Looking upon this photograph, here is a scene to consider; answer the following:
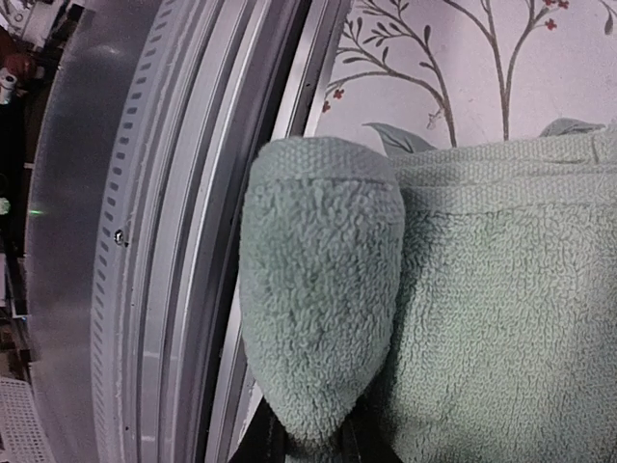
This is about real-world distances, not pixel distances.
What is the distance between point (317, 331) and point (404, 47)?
95 millimetres

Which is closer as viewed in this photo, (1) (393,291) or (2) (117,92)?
(1) (393,291)

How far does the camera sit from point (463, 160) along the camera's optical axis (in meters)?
0.082

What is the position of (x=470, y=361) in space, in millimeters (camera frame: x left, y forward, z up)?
(-41, 71, -33)

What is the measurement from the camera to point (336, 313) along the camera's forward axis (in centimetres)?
6.9

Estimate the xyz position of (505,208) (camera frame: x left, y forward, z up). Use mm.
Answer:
(-49, 72, 5)

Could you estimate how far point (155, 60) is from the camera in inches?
7.33

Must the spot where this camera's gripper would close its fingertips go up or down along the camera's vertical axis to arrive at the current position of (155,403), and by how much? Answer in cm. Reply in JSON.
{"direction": "down", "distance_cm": 5.9}

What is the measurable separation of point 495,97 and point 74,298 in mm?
344

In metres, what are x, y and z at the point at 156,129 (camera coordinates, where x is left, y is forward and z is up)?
(0.091, 0.175, 0.059)

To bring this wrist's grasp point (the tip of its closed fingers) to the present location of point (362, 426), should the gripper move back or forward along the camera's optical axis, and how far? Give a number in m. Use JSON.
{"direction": "back", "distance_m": 0.028}

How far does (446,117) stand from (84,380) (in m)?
0.358

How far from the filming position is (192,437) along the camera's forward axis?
16.9 centimetres

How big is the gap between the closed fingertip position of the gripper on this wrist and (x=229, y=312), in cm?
8.6

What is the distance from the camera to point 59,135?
0.330 m

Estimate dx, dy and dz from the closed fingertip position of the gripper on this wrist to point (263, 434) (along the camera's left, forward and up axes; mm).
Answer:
(12, -29, 6)

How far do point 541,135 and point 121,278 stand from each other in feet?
0.755

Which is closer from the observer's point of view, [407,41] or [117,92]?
[407,41]

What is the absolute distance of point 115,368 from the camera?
0.201 metres

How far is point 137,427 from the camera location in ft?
0.623

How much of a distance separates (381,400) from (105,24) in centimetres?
43.0

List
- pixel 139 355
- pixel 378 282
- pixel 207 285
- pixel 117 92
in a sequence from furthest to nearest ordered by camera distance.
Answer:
pixel 117 92 → pixel 139 355 → pixel 207 285 → pixel 378 282

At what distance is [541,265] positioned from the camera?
2.57 inches

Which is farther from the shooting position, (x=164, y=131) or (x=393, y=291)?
(x=164, y=131)

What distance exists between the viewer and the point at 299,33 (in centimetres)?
14.3

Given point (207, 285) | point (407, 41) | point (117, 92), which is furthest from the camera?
point (117, 92)
